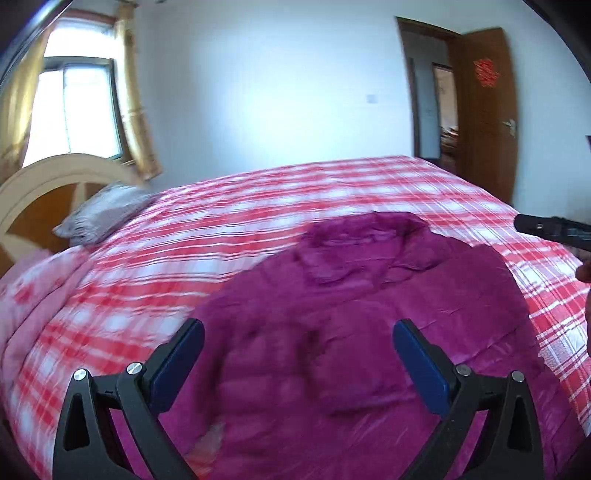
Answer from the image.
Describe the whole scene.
A bedroom with pale walls has a large bed with a red and white checkered cover, and a purple padded jacket is laid out on it. A curtained window is on the left and a brown door is at the back right. Black gripper jaws with blue pads reach in from the bottom of the view.
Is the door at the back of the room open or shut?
The door is open.
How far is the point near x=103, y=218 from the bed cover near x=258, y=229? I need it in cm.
76.8 centimeters
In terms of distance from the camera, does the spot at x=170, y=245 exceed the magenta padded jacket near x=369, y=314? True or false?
True
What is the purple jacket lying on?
The purple jacket is lying on the red and white checkered bed cover.
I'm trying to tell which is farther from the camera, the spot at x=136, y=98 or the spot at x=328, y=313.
The spot at x=136, y=98
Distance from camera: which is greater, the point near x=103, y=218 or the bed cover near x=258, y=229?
The point near x=103, y=218
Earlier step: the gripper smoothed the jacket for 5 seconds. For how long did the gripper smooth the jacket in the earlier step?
5 seconds
